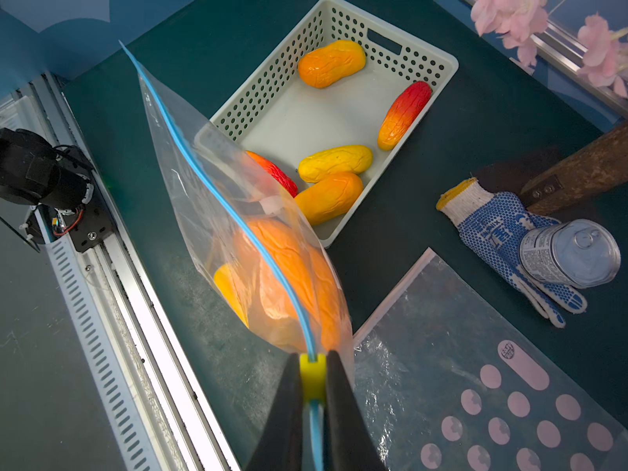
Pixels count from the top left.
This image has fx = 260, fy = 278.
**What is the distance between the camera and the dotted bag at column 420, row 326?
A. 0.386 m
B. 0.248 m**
A

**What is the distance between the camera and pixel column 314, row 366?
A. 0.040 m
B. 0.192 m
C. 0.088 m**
C

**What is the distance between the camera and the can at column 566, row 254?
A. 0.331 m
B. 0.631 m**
A

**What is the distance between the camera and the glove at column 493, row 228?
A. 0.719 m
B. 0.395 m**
B

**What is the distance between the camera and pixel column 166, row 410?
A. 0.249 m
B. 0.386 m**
B

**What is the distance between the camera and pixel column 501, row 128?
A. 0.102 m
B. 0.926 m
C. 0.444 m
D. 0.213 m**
C

